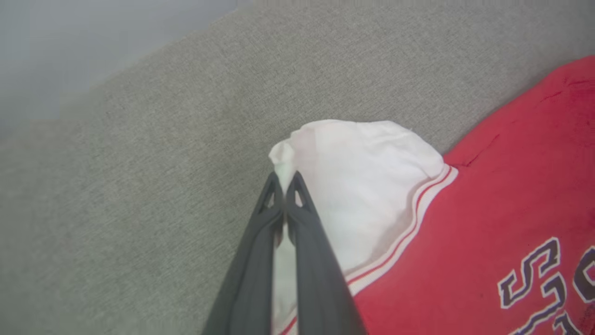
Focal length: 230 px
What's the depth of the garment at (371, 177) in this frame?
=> The depth is 16.8 centimetres.
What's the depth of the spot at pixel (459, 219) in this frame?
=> The depth is 17.1 centimetres.
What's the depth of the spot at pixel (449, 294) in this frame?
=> The depth is 16.1 centimetres.
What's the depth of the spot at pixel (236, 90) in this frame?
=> The depth is 18.6 centimetres.
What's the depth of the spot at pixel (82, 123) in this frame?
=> The depth is 17.9 centimetres.
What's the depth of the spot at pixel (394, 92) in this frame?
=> The depth is 19.1 centimetres.
